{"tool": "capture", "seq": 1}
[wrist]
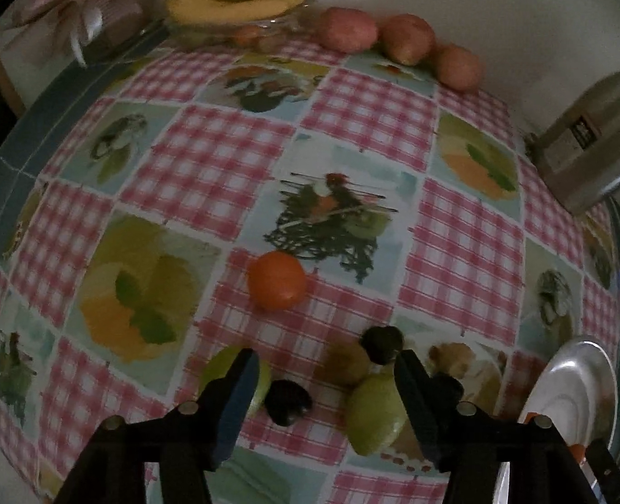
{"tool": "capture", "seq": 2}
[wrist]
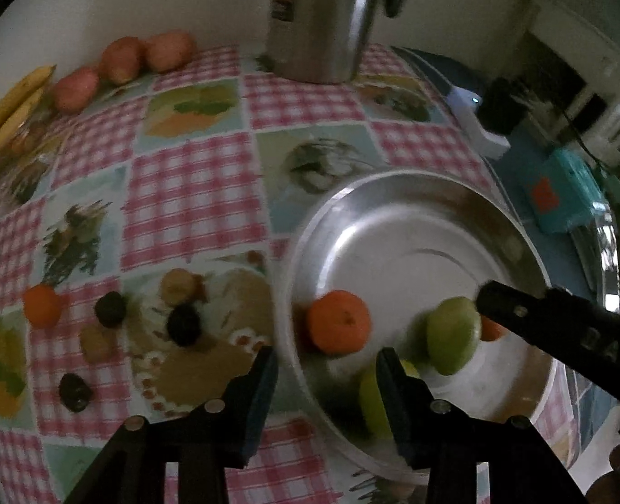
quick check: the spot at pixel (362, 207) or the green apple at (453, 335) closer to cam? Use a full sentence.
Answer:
Of the spot at pixel (362, 207) and the green apple at (453, 335), nearest the camera position is the green apple at (453, 335).
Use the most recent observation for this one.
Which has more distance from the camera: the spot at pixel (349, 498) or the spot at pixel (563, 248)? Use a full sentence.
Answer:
Checking the spot at pixel (563, 248) against the spot at pixel (349, 498), the farther from the camera turns out to be the spot at pixel (563, 248).
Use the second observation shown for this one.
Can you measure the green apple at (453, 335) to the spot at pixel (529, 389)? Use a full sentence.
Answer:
The green apple at (453, 335) and the spot at pixel (529, 389) are 10.4 cm apart.
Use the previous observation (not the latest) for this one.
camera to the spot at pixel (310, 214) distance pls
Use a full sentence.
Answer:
The range from the camera to the spot at pixel (310, 214) is 21.4 cm.
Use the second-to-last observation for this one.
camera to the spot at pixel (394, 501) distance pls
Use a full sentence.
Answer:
The estimated depth of the spot at pixel (394, 501) from the camera is 13.9 cm.
